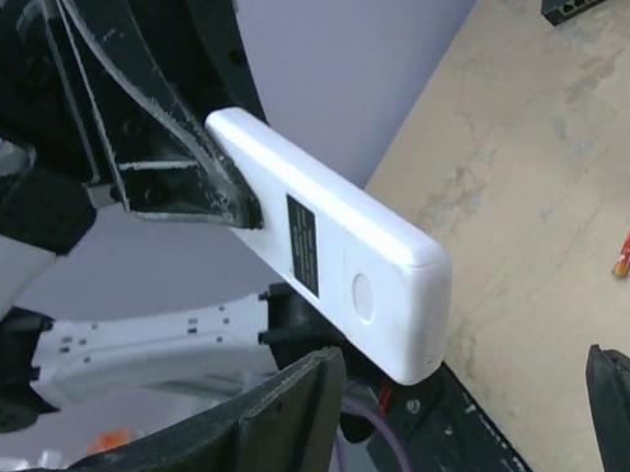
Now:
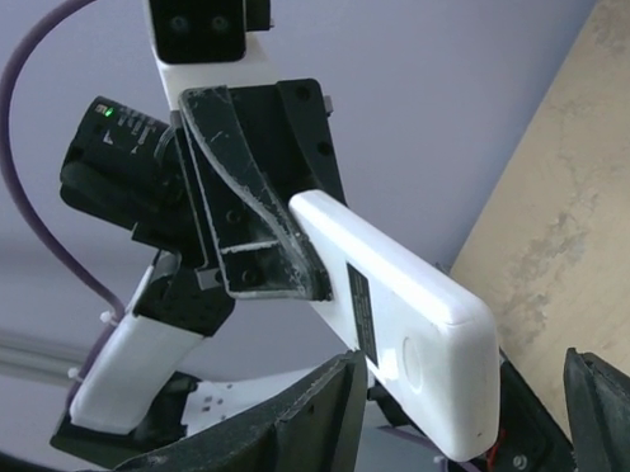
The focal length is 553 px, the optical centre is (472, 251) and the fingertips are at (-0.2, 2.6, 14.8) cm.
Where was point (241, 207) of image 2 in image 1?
[142, 118]
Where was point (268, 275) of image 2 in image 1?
[177, 196]
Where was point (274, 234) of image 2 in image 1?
[192, 154]
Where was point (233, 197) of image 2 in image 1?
[134, 107]
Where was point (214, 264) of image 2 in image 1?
[107, 179]
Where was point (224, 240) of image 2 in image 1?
[121, 154]
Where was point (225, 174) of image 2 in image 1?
[125, 82]
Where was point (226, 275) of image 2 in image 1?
[126, 193]
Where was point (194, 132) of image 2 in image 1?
[80, 27]
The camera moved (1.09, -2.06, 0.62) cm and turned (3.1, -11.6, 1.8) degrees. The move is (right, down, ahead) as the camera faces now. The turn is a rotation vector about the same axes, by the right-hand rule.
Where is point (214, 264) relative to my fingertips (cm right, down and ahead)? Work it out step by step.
Match in image 1: (107, 179)
Lens distortion: small
With the camera's turn undone = (107, 179) rotated by (-3.1, 11.6, -1.8) degrees = (250, 224)
Shift in y = 224 - 264 = -40 px
Pixels from centre = 224 - 251 = -27 px
Depth = (focal length * move down - pixels from centre * move ahead) / shift = (553 * (-2.06) - (-27) * 0.62) / (-40) = (-1139.18 - (-16.74)) / (-40) = -1122.44 / (-40) = 28.1 cm
Right of the camera = (x - centre x) * depth / focal length = (214 - 472) * 28.1 / 553 = -13.1 cm
Down from the camera = (y - centre y) * depth / focal length = (264 - 251) * 28.1 / 553 = 0.7 cm
From the fingertips = (right, down, depth) - fingertips = (-13.1, 0.7, 28.1) - (-0.2, 2.6, 14.8) = (-12.9, -1.9, 13.3) cm
Between the fingers? no
